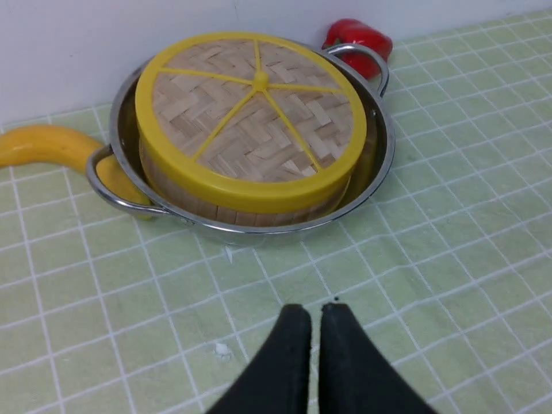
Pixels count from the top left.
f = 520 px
> Kindly provide the distance between the pot seen at x=384, y=138 and point x=510, y=59. In centimetres, please. Roughly is fine.
roughly 34 cm
> Which of these is closer to the viewer: the pot seen at x=384, y=138 or point x=510, y=59?
the pot seen at x=384, y=138
> What's the depth to point x=369, y=104 in centimetres? Roughly is fine.
roughly 53 cm
> Okay, point x=439, y=149 versus point x=471, y=318: which one's closer to the camera?
point x=471, y=318
> Need the closer of point x=159, y=284 and point x=397, y=56 to the camera.
point x=159, y=284
> Tell me how far it is between point x=439, y=149 and point x=369, y=104. In centimetres, please. Roughly is fine.
roughly 12 cm
